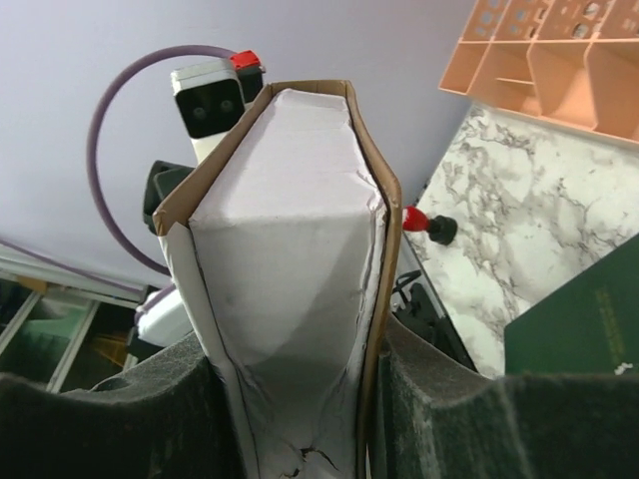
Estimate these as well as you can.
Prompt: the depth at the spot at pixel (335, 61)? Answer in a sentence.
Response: The z-distance from the camera to the spot at pixel (335, 61) is 0.663 meters.

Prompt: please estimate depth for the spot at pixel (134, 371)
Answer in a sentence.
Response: Measured from the camera, the spot at pixel (134, 371) is 0.079 meters away.

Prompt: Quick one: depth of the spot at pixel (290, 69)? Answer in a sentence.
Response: From the viewpoint of this photo, the spot at pixel (290, 69) is 0.664 meters away.

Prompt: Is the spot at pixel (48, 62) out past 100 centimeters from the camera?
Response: No

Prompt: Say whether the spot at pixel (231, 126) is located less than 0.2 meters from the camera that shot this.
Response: No

